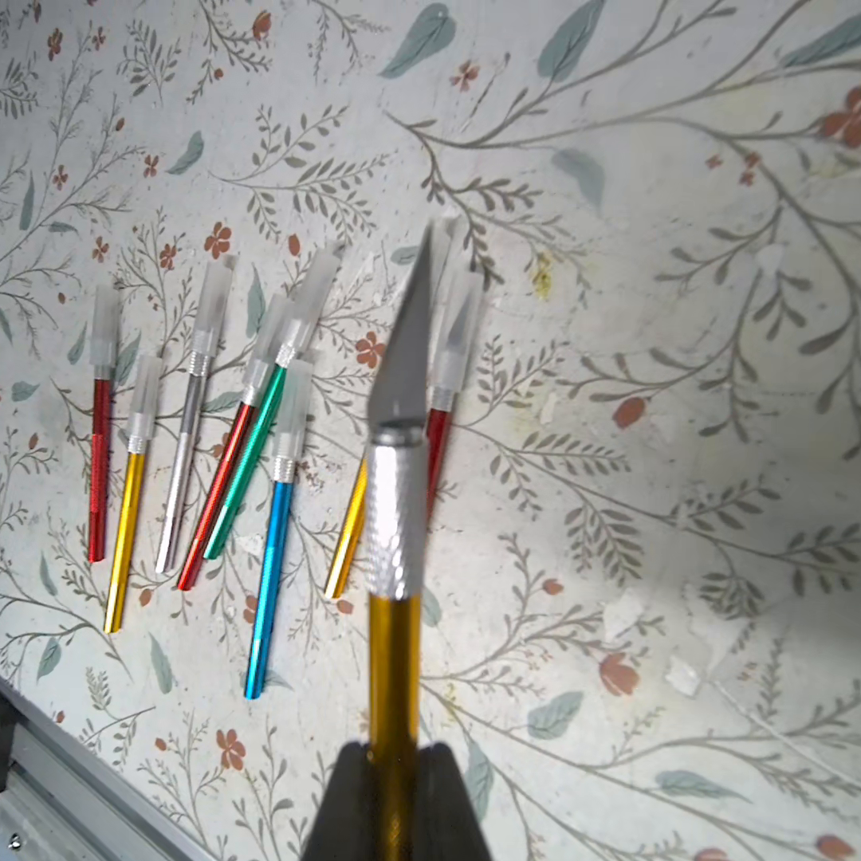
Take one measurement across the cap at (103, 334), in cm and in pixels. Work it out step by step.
Actual span ≈ 4.7 cm
Edges: (101, 377), (107, 284)
Span in the image = √((107 - 101)² + (377 - 284)²) = 93 px
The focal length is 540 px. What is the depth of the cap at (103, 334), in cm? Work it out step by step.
Distance from the camera = focal length · actual span / span in the image = 540 · 4.7 / 93 = 27.3 cm
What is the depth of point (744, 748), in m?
0.158
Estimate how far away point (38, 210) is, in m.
0.333
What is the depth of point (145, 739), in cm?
28.0
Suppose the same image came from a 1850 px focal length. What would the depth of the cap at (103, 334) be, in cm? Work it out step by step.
Distance from the camera = focal length · actual span / span in the image = 1850 · 4.7 / 93 = 93.5 cm
